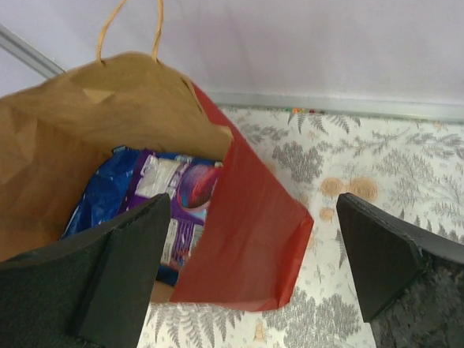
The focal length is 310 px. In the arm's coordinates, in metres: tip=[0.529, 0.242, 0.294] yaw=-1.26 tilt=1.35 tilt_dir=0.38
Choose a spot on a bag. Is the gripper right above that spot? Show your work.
Bag: pixel (61, 126)
Spot straight below the gripper: (330, 272)
Gap right in the picture ~ -0.281 m
Gap up in the picture ~ 0.158 m
Picture right, in the arm's axes = (cos(yaw), sin(yaw)) = (cos(-1.26), sin(-1.26)) = (0.306, -0.952)
Picture up, in the arm's axes = (-sin(yaw), cos(yaw)) = (0.952, 0.306)
Move = gap right * picture right + gap up * picture up = -0.281 * (0.306, -0.952) + 0.158 * (0.952, 0.306) = (0.064, 0.316) m
Target = tip + move = (0.529, 0.242) + (0.064, 0.316) = (0.593, 0.558) m
Length of the move = sqrt(0.064**2 + 0.316**2) = 0.322 m
Lined up (within 0.02 m)? 0.322 >= 0.02, so no
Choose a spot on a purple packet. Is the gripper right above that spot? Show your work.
Purple packet: pixel (188, 182)
Spot straight below the gripper: (330, 272)
Gap right in the picture ~ -0.138 m
Gap up in the picture ~ 0.091 m
Picture right, in the arm's axes = (cos(yaw), sin(yaw)) = (cos(-1.26), sin(-1.26)) = (0.306, -0.952)
Picture up, in the arm's axes = (-sin(yaw), cos(yaw)) = (0.952, 0.306)
Move = gap right * picture right + gap up * picture up = -0.138 * (0.306, -0.952) + 0.091 * (0.952, 0.306) = (0.044, 0.159) m
Target = tip + move = (0.529, 0.242) + (0.044, 0.159) = (0.573, 0.401) m
Length of the move = sqrt(0.044**2 + 0.159**2) = 0.165 m
Lined up (within 0.02 m)? 0.165 >= 0.02, so no
